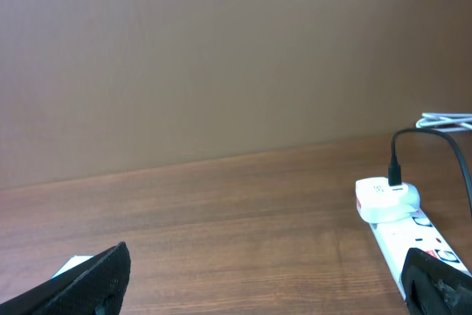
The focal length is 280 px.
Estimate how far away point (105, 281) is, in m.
0.081
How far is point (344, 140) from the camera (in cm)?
62.1
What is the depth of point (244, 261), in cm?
34.6
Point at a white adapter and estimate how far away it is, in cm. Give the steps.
Position in the image: (388, 206)
Edge pixels: (379, 246), (429, 220)
Size in pixels = √((429 − 379)² + (246 − 220)²) = 56 px
Actual size ≈ 6.7 cm
Depth = focal length × actual size ÷ size in pixels = 280 × 6.7 ÷ 56 = 33.5 cm
